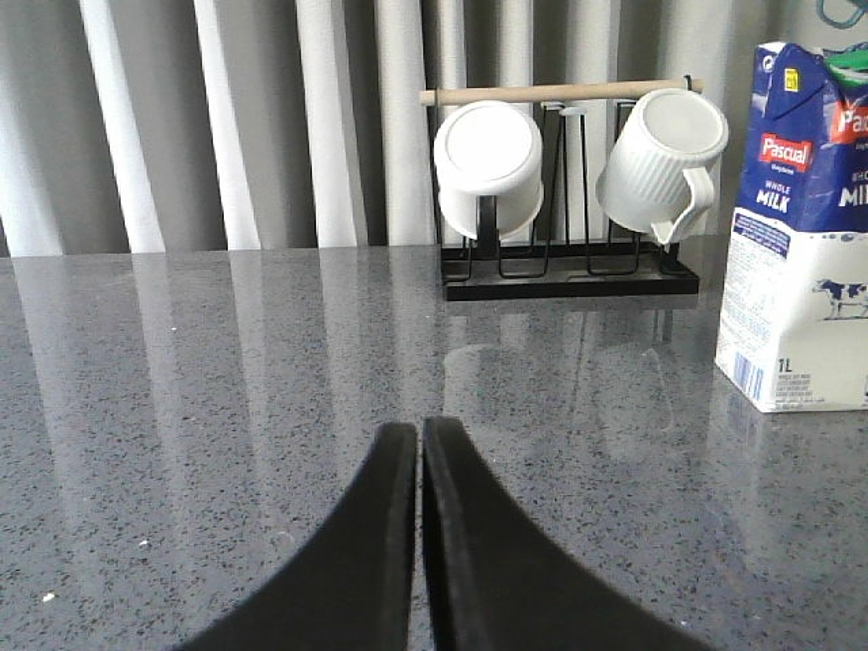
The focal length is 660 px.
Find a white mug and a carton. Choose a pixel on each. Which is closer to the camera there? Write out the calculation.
White mug: at (655, 189), depth ≈ 53.6 cm
Carton: at (794, 312), depth ≈ 37.0 cm
Depths: 37.0 < 53.6
Closer to the camera: carton
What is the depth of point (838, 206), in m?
0.339
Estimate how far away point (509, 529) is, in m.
0.078
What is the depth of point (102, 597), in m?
0.278
